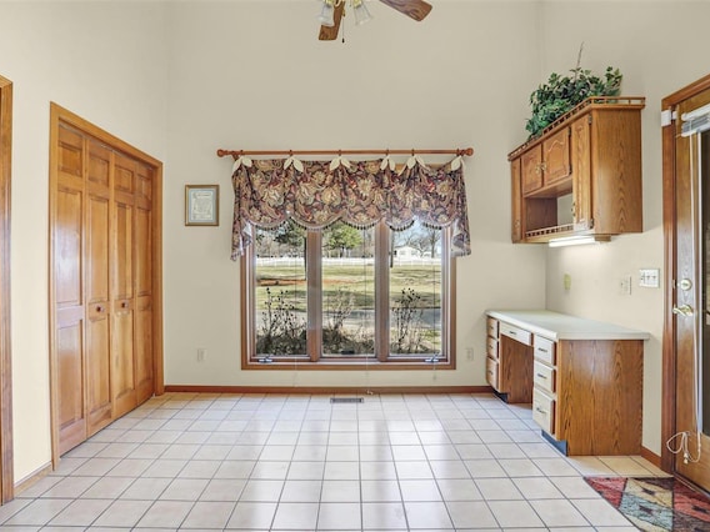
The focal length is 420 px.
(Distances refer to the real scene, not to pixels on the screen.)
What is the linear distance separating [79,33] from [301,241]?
7.54 ft

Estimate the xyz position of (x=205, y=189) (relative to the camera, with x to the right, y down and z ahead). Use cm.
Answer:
(-143, -74, 401)

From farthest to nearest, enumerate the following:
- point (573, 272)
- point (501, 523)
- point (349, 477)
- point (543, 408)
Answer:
1. point (573, 272)
2. point (543, 408)
3. point (349, 477)
4. point (501, 523)

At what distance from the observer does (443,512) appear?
83.0 inches

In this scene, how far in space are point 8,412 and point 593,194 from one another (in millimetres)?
3593

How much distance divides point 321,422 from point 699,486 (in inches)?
92.8

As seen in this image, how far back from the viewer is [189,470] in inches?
101

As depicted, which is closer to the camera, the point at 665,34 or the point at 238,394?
the point at 665,34

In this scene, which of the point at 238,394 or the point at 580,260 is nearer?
the point at 580,260

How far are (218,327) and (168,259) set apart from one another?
2.68 feet

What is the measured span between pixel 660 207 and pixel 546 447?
171cm

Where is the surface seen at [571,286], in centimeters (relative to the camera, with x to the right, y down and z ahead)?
(183, 17, 357)

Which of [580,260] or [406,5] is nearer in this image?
[406,5]

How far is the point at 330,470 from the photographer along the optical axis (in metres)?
2.54

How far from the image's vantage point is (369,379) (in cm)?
406

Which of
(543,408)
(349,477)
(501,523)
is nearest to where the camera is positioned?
(501,523)

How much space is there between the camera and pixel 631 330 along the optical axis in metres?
2.78

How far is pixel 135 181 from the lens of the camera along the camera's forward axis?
3612 mm

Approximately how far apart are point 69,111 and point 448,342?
3.55 meters

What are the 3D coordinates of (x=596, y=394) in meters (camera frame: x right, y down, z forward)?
(1.56, 0.83, 2.73)

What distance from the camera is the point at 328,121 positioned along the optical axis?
4017 mm

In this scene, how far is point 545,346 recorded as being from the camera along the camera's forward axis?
9.54 ft

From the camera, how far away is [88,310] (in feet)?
9.65
